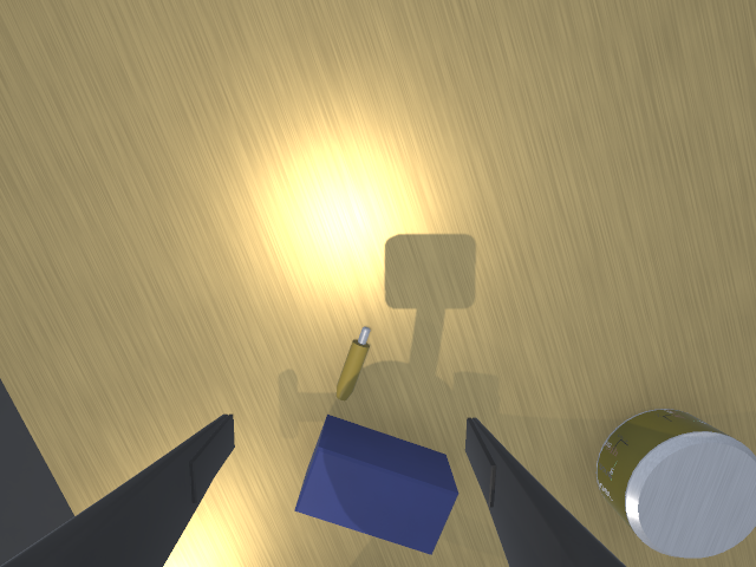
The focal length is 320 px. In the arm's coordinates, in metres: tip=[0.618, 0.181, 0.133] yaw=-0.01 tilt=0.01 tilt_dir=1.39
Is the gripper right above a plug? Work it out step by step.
Plug: at (353, 365)
Spot straight below the gripper: (359, 368)
Offset right in the image ≈ -0.003 m
Offset up in the image ≈ 0.003 m
Image right, in the arm's axes = (cos(yaw), sin(yaw)) = (cos(-0.01), sin(-0.01)) = (1.000, -0.010)
Image up, in the arm's axes = (-sin(yaw), cos(yaw)) = (0.010, 1.000)
Move = offset right * image right + offset up * image up = -0.003 * (1.000, -0.010) + 0.003 * (0.010, 1.000) = (-0.003, 0.003) m
Target = tip + move = (0.618, 0.181) + (-0.003, 0.003) = (0.615, 0.184) m
Length of the move = sqrt((-0.003)^2 + 0.003^2) = 0.004 m
Lined up (within 0.02 m)? 0.004 < 0.02, so yes
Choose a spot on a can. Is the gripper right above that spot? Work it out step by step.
Can: at (679, 483)
Spot straight below the gripper: (359, 368)
Offset right in the image ≈ 0.193 m
Offset up in the image ≈ -0.057 m
Image right, in the arm's axes = (cos(yaw), sin(yaw)) = (cos(-0.01), sin(-0.01)) = (1.000, -0.010)
Image up, in the arm's axes = (-sin(yaw), cos(yaw)) = (0.010, 1.000)
Move = offset right * image right + offset up * image up = 0.193 * (1.000, -0.010) + (-0.057) * (0.010, 1.000) = (0.192, -0.059) m
Target = tip + move = (0.618, 0.181) + (0.192, -0.059) = (0.810, 0.122) m
Length of the move = sqrt(0.192^2 + (-0.059)^2) = 0.201 m
Lined up (within 0.02 m)? 0.201 >= 0.02, so no
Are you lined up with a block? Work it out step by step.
Block: at (378, 486)
Spot straight below the gripper: (359, 368)
Offset right in the image ≈ 0.014 m
Offset up in the image ≈ -0.060 m
Image right, in the arm's axes = (cos(yaw), sin(yaw)) = (cos(-0.01), sin(-0.01)) = (1.000, -0.010)
Image up, in the arm's axes = (-sin(yaw), cos(yaw)) = (0.010, 1.000)
Move = offset right * image right + offset up * image up = 0.014 * (1.000, -0.010) + (-0.060) * (0.010, 1.000) = (0.013, -0.060) m
Target = tip + move = (0.618, 0.181) + (0.013, -0.060) = (0.631, 0.121) m
Length of the move = sqrt(0.013^2 + (-0.060)^2) = 0.061 m
Lined up (within 0.02 m)? 0.061 >= 0.02, so no
